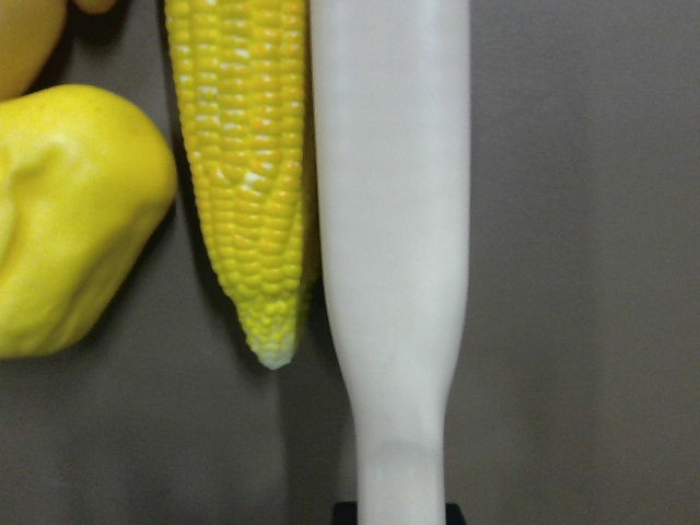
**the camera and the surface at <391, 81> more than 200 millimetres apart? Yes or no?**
No

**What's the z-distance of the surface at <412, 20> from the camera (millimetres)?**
105 millimetres

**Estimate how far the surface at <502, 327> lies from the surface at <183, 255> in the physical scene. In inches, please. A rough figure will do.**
5 inches

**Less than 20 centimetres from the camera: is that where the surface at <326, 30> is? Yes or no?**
Yes

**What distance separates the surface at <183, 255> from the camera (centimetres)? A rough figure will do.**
19 centimetres

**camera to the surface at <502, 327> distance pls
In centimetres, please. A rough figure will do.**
21 centimetres

